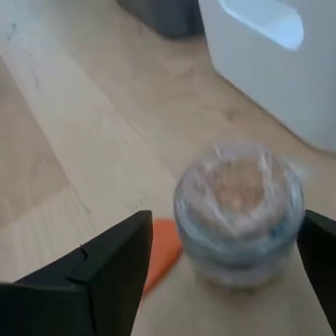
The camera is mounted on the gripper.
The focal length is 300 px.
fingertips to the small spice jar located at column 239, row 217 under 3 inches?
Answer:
Yep
